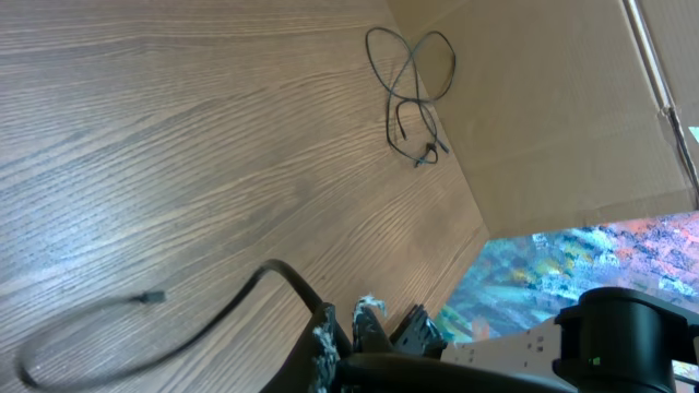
Operator: When you look at this picture and think about how far things are from the camera, which would you say is nearer, the spot at (468, 284) or the spot at (223, 42)?
Robot: the spot at (223, 42)
Operator: Work out which of the spot at (216, 49) and the spot at (75, 96) is closer to the camera.
Robot: the spot at (75, 96)
Operator: Based on this photo, what's the distance between the spot at (468, 284) and the spot at (329, 254) (millimetres)? No need to be exact. Write numbers in words.
Robot: seven hundred five millimetres
